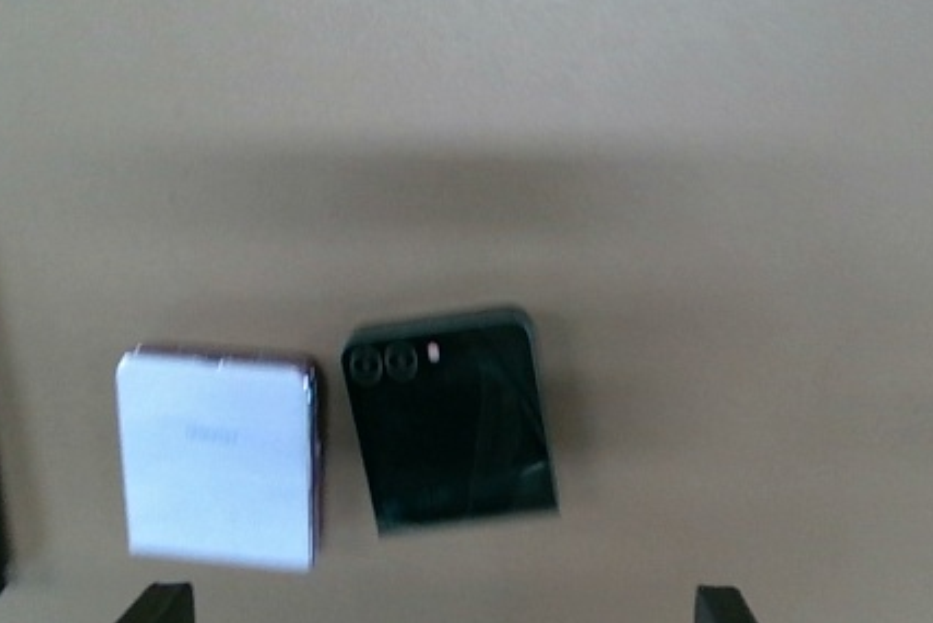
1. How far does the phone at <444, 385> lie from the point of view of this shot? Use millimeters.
316 mm
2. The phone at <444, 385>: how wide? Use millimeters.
70 mm
